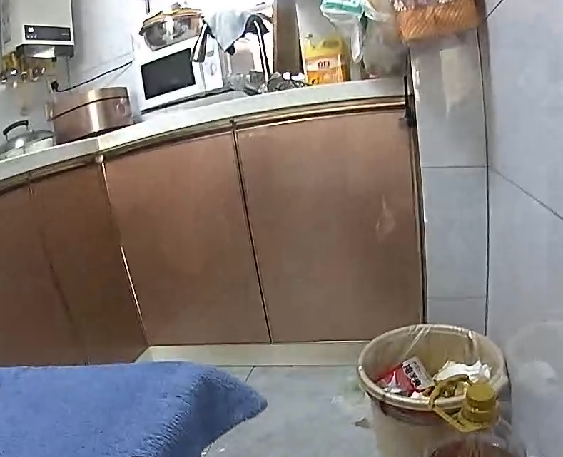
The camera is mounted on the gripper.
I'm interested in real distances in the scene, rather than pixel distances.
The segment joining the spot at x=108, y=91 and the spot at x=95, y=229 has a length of 63 centimetres.
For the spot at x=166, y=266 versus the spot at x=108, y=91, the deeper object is the spot at x=108, y=91.
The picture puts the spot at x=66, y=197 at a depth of 113 centimetres.
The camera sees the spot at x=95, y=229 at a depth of 124 centimetres.
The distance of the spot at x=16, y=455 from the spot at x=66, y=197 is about 89 centimetres.
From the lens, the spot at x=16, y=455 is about 36 centimetres away.
